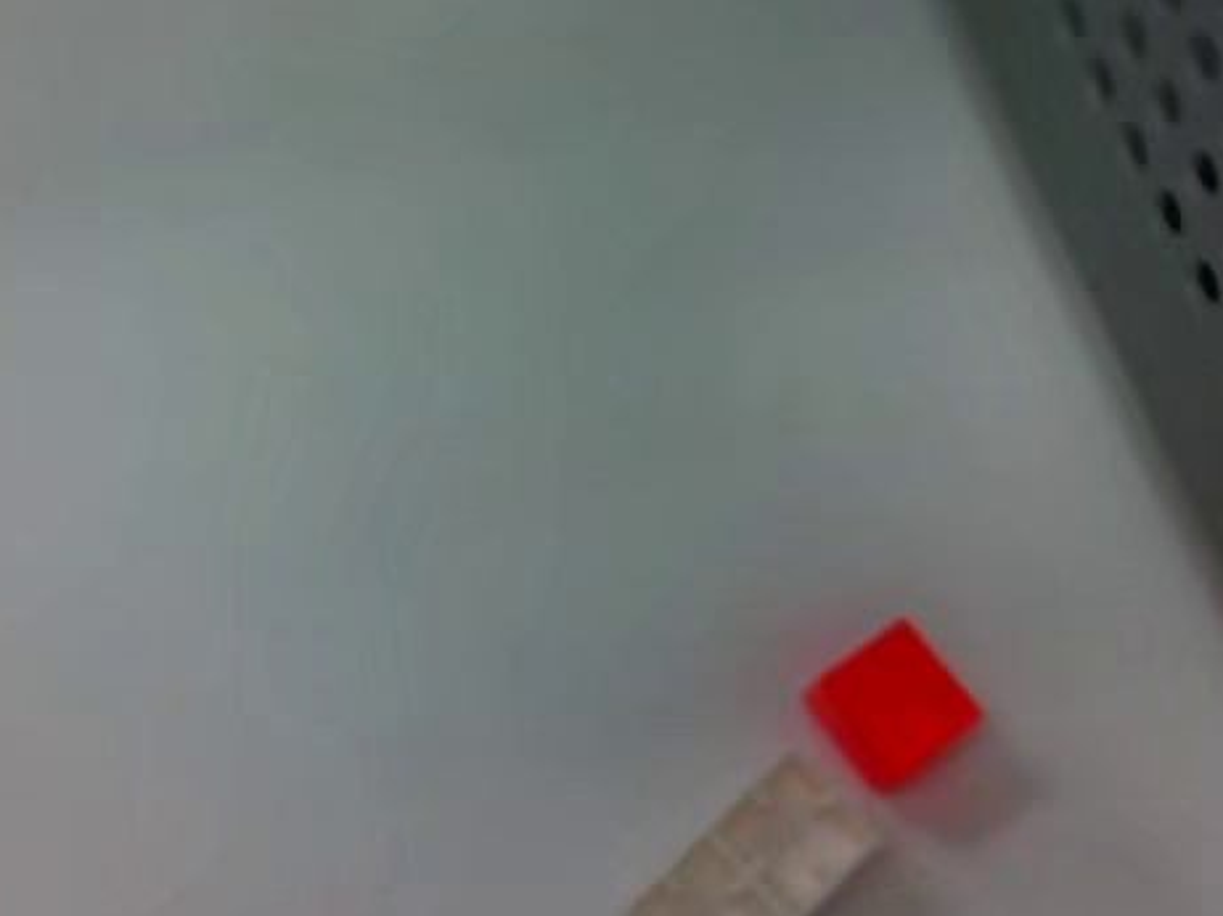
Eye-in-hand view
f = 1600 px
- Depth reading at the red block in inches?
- 9.0 inches
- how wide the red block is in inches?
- 0.7 inches
